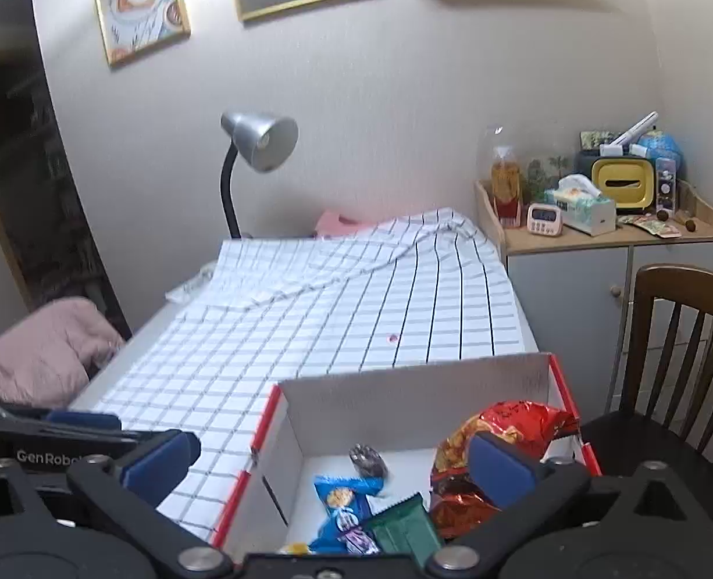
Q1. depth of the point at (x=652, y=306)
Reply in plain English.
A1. Along the camera's viewing axis, the point at (x=652, y=306) is 71.0 centimetres out.

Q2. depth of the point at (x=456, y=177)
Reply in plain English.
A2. Along the camera's viewing axis, the point at (x=456, y=177) is 113.1 centimetres out.

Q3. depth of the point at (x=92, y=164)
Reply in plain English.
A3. Along the camera's viewing axis, the point at (x=92, y=164) is 122.7 centimetres out.

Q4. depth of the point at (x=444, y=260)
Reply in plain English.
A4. Along the camera's viewing axis, the point at (x=444, y=260) is 89.3 centimetres out.

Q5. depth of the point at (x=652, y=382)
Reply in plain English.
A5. Along the camera's viewing axis, the point at (x=652, y=382) is 82.5 centimetres out.

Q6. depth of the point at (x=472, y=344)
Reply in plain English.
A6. Along the camera's viewing axis, the point at (x=472, y=344) is 61.5 centimetres out.

